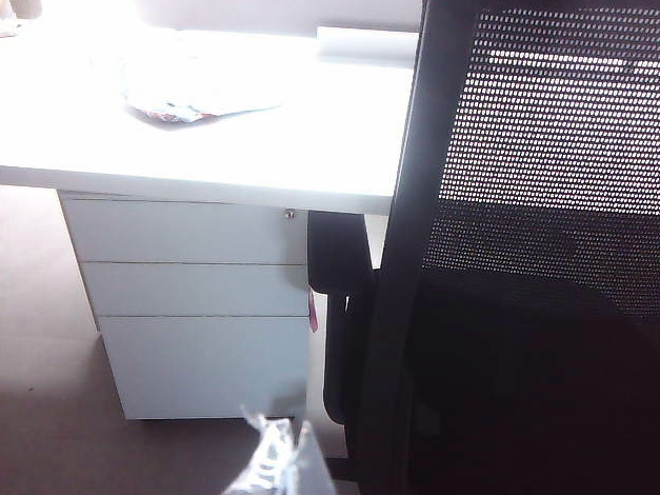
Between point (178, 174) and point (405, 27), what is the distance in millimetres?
733

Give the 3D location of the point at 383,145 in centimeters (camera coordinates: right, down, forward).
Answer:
(6.9, -13.1, 61.3)

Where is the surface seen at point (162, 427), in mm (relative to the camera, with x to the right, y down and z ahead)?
(-397, 426, 1145)

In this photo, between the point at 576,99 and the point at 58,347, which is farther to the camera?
the point at 58,347

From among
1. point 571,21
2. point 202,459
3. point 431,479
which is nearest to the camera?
point 571,21

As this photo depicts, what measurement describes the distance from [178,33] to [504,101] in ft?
3.094

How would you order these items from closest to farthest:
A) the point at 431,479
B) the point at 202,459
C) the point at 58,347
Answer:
the point at 431,479, the point at 202,459, the point at 58,347

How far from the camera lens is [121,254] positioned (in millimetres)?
881

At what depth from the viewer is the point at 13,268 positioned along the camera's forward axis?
5.308 feet

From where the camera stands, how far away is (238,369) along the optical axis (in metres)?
1.053

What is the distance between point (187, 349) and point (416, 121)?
32.21 inches

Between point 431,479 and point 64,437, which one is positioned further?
point 64,437

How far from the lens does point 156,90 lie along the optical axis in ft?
2.148

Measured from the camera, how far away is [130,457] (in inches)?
42.54

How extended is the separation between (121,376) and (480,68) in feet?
3.289

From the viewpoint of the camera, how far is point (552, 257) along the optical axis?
436 mm

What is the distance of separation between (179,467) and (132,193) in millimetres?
781

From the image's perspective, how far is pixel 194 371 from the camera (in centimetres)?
105.6

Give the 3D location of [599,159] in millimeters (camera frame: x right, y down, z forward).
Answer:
(217, -71, 384)

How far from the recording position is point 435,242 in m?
0.433

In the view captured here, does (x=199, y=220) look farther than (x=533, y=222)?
Yes

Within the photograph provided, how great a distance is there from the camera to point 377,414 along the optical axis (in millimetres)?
507

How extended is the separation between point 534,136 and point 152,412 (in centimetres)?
106.4
